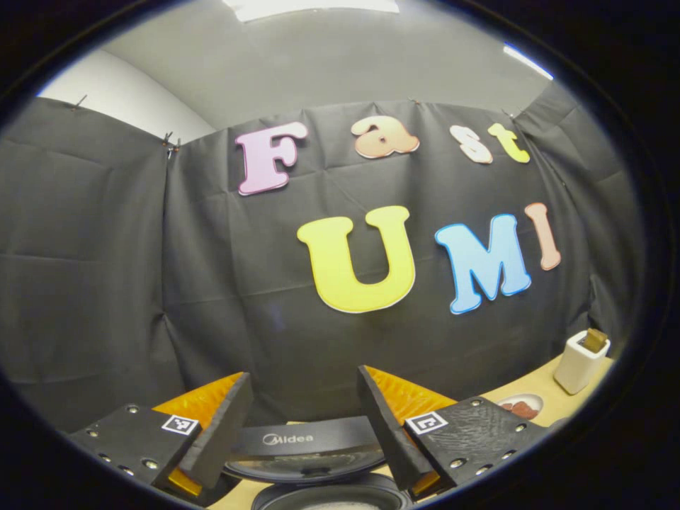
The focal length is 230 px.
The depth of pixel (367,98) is 199cm.
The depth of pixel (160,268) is 66cm.
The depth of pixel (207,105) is 171cm.
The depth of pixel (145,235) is 62cm.
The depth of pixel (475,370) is 59cm.
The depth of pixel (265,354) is 60cm.
